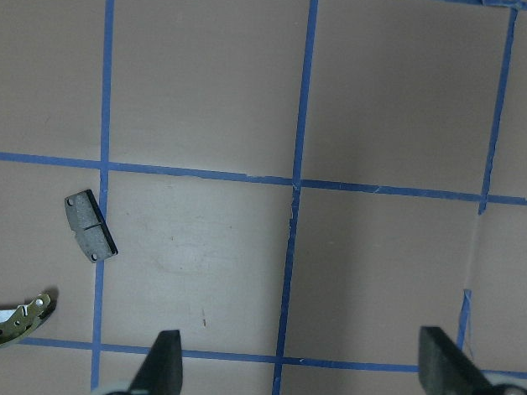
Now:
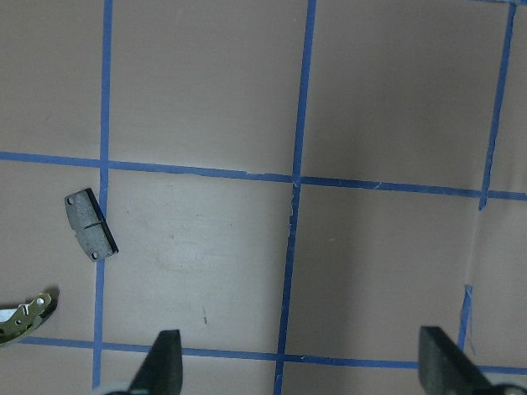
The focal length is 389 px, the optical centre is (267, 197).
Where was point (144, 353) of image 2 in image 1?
[143, 354]
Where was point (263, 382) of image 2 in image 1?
[262, 385]
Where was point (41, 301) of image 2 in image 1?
[40, 302]
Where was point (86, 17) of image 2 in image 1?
[87, 18]
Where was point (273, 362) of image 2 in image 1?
[272, 365]
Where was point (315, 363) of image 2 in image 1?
[314, 366]
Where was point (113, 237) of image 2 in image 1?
[113, 239]
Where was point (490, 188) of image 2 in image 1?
[490, 192]
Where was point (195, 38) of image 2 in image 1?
[196, 41]
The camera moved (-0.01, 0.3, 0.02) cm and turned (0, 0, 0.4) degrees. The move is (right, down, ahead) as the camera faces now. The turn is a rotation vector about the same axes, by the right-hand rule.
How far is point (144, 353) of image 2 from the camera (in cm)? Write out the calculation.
In image 1: (143, 354)
Lens distortion: small
Without the rotation = (143, 354) rotated by (0, 0, -0.4) degrees = (144, 355)
Disparity in y = 355 − 353 = 2 px, too small to triangulate
Estimated depth ≈ 51.2 cm
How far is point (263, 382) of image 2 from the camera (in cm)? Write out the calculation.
In image 1: (262, 385)
Lens distortion: small
Without the rotation = (262, 385) rotated by (0, 0, -0.4) degrees = (263, 385)
Disparity in y = 385 − 382 = 3 px, too small to triangulate
Estimated depth ≈ 52.1 cm
